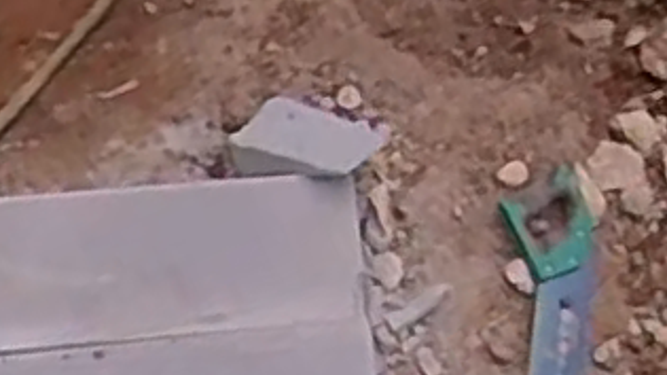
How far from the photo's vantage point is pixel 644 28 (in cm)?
169.8

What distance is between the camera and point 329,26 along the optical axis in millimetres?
1688

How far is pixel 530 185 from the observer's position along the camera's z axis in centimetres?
156.8

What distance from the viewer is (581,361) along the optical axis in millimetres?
1466

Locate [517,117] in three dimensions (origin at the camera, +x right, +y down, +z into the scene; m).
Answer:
(0.248, -0.094, 1.623)

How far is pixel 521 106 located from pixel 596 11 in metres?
0.211

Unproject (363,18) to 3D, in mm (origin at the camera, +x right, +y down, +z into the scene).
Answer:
(42, -235, 1687)

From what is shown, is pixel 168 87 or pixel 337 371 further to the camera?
pixel 168 87

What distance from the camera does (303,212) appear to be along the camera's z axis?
144.8 centimetres

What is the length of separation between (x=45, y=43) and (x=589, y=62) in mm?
757

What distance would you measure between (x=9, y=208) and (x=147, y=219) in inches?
6.13

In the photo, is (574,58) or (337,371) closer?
(337,371)

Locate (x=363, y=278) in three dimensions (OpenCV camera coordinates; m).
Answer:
(0.036, 0.112, 1.468)

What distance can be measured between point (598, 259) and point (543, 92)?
0.252m

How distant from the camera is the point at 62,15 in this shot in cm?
172.2

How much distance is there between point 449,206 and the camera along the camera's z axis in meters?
1.567

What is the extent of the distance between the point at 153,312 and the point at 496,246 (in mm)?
447

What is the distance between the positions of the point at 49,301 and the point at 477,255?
1.763 feet

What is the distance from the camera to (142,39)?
1.703 meters

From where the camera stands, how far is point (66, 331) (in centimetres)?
138.8
